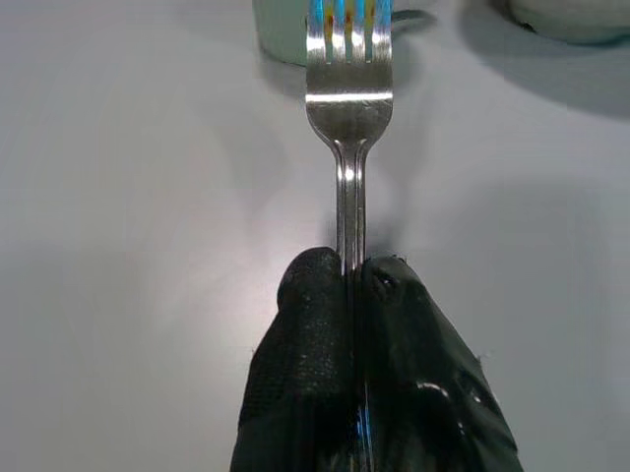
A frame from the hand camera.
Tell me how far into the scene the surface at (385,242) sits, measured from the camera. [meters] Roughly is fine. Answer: 0.16 m
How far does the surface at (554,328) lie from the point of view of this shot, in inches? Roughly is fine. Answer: 5 in
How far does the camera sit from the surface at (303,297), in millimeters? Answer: 76 mm
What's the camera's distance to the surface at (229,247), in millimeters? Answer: 160 mm
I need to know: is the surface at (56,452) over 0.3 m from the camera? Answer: no
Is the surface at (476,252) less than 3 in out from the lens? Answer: no
